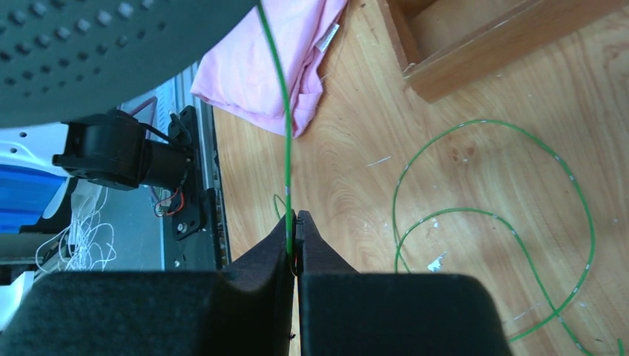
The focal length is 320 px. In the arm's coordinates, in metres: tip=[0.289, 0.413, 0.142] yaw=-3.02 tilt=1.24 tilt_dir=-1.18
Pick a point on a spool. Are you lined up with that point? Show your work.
Spool: at (111, 52)
Going straight down, the gripper lands at: (406, 237)
Offset right in the image ≈ 0.034 m (as if seen from straight overhead; perspective puts the point's pixel left of the landing spot)
Offset up in the image ≈ 0.017 m
Image right, in the arm's axes = (cos(yaw), sin(yaw)) = (cos(-3.02), sin(-3.02)) = (-0.993, -0.121)
Image up, in the arm's axes = (-sin(yaw), cos(yaw)) = (0.121, -0.993)
Move = offset right × image right + offset up × image up = 0.034 × (-0.993, -0.121) + 0.017 × (0.121, -0.993) = (-0.032, -0.021) m
Target = tip + move = (0.289, 0.413) + (-0.032, -0.021) = (0.257, 0.392) m
Distance to move = √((-0.032)² + (-0.021)²) = 0.038 m
Lined up (within 0.02 m)? 0.038 ≥ 0.02, so no
